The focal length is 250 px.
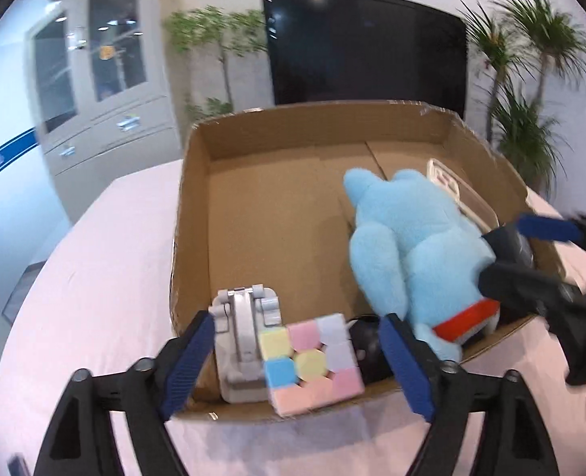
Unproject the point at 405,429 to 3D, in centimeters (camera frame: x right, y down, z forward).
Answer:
(9.9, 16.6, 15.3)

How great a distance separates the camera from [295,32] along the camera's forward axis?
30.66 inches

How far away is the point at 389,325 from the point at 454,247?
112mm

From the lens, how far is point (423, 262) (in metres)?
0.172

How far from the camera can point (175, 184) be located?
59.9 cm

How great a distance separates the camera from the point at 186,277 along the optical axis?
0.619 feet

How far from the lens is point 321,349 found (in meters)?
0.145

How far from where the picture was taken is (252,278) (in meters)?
0.249

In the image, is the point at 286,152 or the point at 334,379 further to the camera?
the point at 286,152

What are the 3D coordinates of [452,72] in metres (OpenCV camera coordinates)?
(0.852, -0.905, 0.909)

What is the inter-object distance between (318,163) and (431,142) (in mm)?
221

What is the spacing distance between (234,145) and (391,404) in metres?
0.364

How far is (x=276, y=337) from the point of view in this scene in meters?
0.149

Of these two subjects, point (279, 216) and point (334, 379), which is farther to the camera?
point (279, 216)

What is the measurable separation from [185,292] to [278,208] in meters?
0.158

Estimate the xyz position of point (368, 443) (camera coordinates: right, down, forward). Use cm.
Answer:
(6.4, 17.3, 14.9)

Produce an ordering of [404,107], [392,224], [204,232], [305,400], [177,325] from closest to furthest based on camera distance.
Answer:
[305,400]
[177,325]
[392,224]
[204,232]
[404,107]

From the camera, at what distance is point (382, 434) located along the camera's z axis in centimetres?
15.4

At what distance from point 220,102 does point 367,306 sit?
1277mm

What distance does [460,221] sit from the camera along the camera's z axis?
0.613 feet

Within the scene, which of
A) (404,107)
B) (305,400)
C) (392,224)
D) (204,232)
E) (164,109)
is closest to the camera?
(305,400)

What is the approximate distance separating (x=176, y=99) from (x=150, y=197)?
560mm

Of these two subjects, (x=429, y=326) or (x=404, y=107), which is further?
(x=404, y=107)
